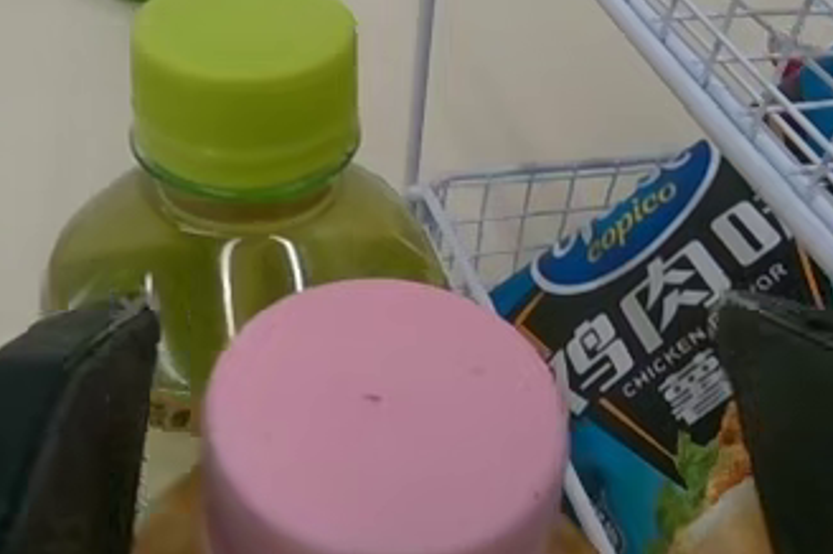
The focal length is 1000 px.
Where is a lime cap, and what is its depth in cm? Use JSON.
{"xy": [242, 57], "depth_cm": 12.4}
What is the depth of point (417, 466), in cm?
7.6
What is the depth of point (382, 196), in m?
0.151
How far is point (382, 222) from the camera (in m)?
0.145
